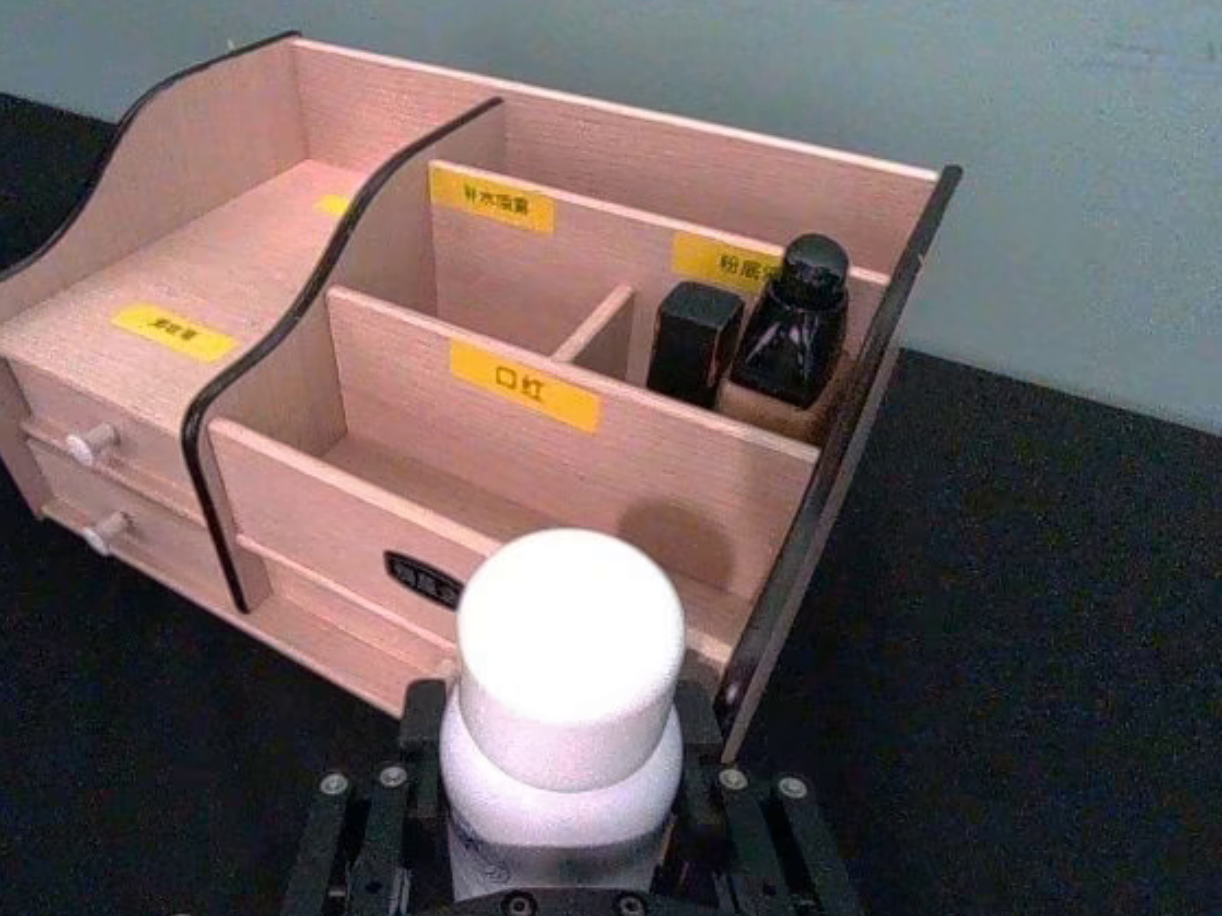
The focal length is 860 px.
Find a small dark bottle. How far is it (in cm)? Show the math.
Position in the image: (792, 342)
Endpoints: (772, 394), (831, 239)
Span in pixels = sqrt((831 - 772)^2 + (394 - 239)^2) = 166 px
Actual span ≈ 4.2 cm
Depth = focal length * actual span / span in pixels = 860 * 4.2 / 166 = 21.8 cm
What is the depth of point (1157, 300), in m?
0.369
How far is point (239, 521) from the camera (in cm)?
27.2
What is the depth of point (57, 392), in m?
0.286
